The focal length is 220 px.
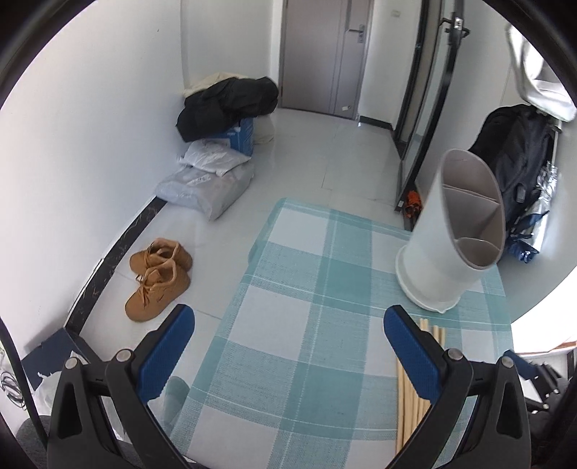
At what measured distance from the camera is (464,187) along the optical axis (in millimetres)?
199

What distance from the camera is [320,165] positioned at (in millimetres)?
1275

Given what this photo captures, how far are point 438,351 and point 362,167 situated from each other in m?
1.419

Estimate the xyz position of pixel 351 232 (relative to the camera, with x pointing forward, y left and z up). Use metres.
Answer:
(0.326, -0.096, 0.020)

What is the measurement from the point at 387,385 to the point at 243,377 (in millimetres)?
150

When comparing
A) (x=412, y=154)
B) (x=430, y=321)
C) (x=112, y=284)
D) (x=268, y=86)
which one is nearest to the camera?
(x=430, y=321)

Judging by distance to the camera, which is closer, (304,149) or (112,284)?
(112,284)

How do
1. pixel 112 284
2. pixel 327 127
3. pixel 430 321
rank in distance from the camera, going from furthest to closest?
pixel 327 127 → pixel 112 284 → pixel 430 321

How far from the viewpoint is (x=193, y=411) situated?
6.08 inches

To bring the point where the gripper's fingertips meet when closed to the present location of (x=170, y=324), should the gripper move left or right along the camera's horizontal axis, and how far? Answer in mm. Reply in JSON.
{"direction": "left", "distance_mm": 50}

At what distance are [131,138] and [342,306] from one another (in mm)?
934

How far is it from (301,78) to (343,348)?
95.87 inches

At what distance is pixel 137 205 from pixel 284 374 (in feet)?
3.085

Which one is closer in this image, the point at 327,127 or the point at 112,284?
the point at 112,284

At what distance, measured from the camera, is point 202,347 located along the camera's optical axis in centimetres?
58.0

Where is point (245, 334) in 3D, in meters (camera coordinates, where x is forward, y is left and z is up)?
(0.217, 0.045, -0.092)

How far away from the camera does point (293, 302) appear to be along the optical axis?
247 millimetres

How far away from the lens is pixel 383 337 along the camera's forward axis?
0.223 metres

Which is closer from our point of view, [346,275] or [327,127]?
[346,275]

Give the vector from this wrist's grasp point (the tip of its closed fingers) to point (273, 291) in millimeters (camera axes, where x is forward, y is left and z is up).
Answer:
(123, 17, -17)

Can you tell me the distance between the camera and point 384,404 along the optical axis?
0.170m

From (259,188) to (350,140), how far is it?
0.999 m

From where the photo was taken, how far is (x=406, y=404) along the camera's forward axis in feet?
0.543

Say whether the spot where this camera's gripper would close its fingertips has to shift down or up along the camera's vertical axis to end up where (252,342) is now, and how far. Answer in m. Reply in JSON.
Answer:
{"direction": "down", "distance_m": 0.064}

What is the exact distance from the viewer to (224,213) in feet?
3.122

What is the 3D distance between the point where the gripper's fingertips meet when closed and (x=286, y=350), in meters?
0.107

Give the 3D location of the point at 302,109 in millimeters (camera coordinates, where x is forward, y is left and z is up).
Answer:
(2093, -153, 1486)
